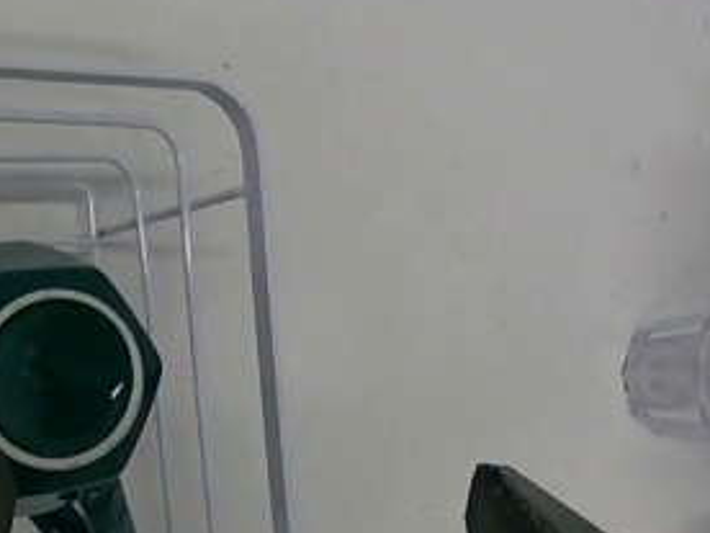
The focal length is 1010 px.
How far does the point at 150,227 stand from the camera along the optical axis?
41.9 cm

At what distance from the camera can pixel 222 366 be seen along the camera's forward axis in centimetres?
43.1

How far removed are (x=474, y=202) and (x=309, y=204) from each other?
101 millimetres

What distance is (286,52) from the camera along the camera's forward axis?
0.47 metres

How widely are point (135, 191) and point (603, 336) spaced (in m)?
0.29

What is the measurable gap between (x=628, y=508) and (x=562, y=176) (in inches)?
7.46

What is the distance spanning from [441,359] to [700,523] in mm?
221

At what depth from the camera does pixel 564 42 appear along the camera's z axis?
1.891 feet

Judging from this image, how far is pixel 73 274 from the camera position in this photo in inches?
10.20

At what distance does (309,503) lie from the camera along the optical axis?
45.0cm

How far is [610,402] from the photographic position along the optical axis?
570 millimetres

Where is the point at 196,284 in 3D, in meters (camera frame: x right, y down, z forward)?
(-0.068, 0.008, 0.429)

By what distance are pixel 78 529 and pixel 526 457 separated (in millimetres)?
286

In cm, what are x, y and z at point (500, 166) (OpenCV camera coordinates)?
(7.5, -5.1, 53.8)

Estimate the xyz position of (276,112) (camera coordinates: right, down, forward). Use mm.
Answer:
(-36, -69, 461)

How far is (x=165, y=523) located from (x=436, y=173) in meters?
0.22

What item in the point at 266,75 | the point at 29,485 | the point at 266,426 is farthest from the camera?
the point at 266,75

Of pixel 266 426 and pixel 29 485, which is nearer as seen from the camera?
pixel 29 485

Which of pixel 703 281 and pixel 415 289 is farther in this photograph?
pixel 703 281

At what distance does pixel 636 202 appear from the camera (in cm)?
59.8

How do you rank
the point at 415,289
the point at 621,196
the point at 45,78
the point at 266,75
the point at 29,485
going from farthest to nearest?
the point at 621,196 > the point at 415,289 > the point at 266,75 > the point at 45,78 > the point at 29,485

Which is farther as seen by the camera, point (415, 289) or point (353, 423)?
point (415, 289)

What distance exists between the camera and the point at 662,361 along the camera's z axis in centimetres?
56.6
